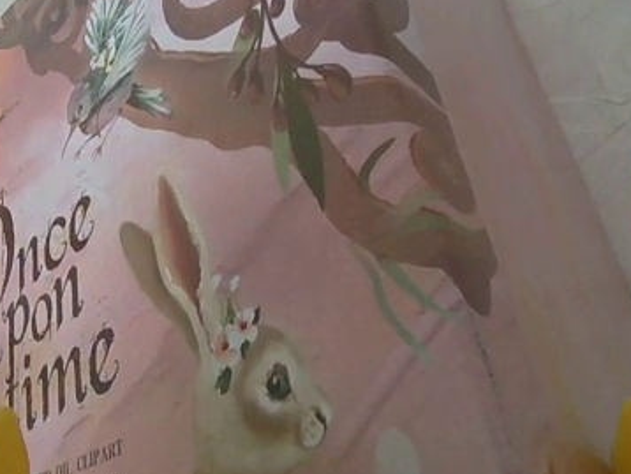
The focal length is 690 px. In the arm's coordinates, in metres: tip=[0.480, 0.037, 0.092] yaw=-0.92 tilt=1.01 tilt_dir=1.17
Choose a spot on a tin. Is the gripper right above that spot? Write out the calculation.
Tin: pixel (275, 282)
Going straight down, the gripper lands at: (314, 439)
Error right in the picture: about 0.001 m
Error up in the picture: about 0.021 m
Picture right, in the arm's axes = (cos(yaw), sin(yaw)) = (cos(-0.92), sin(-0.92)) = (0.606, -0.796)
Picture up, in the arm's axes = (-sin(yaw), cos(yaw)) = (0.796, 0.606)
Move = error right * picture right + error up * picture up = 0.001 * (0.606, -0.796) + 0.021 * (0.796, 0.606) = (0.017, 0.012) m
Target = tip + move = (0.480, 0.037) + (0.017, 0.012) = (0.497, 0.049) m
Length of the move = sqrt(0.017^2 + 0.012^2) = 0.021 m
Lined up (within 0.02 m)? 0.021 >= 0.02, so no
